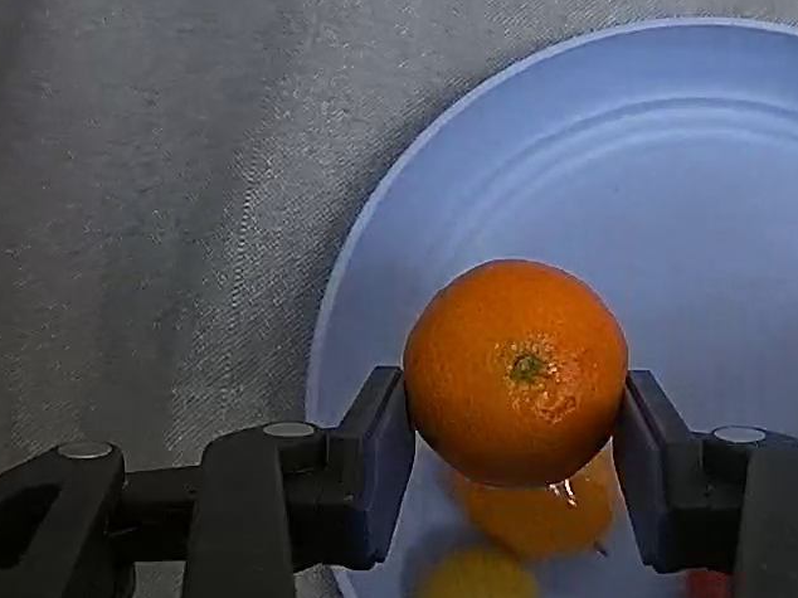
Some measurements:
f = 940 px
I'm wondering whether the small orange fruit at pixel (514, 359) is less wide than 5 centimeters. Answer in JSON.
Answer:
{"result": true}
For this photo, is the blue plate at pixel (779, 212) or the small orange fruit at pixel (514, 359) closer to the camera? Answer in JSON.
Answer:
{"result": "small orange fruit"}
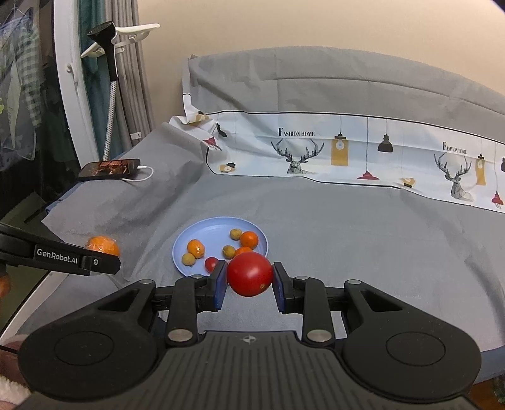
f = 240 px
For this photo, is the orange fruit at pixel (195, 247) or the small red tomato at pixel (249, 272) closer to the camera? Answer in JSON.
Answer:
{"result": "small red tomato"}
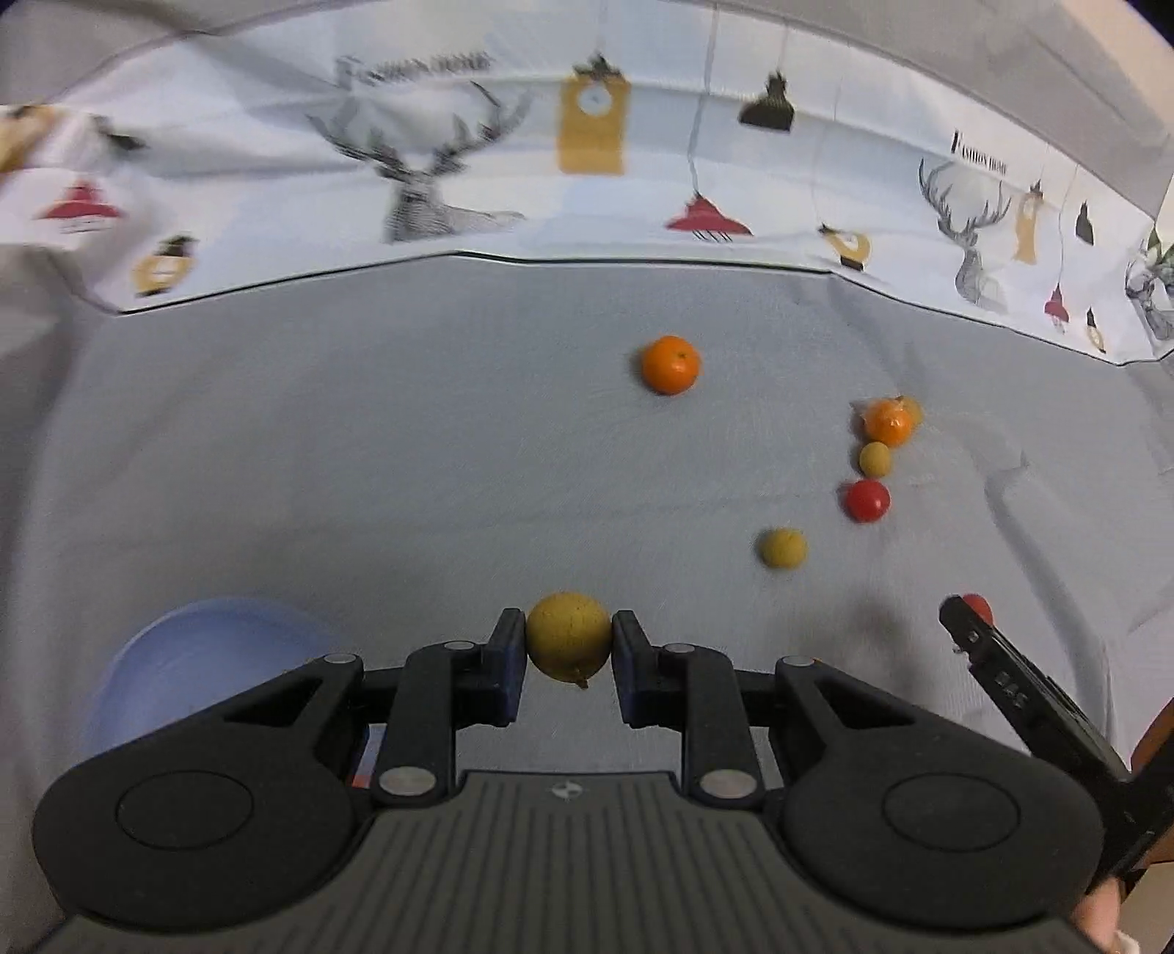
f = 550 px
For this photo, is the orange at pixel (670, 362) or the blue plate at pixel (210, 650) closer to the camera? Answer in JSON.
Answer:
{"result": "blue plate"}
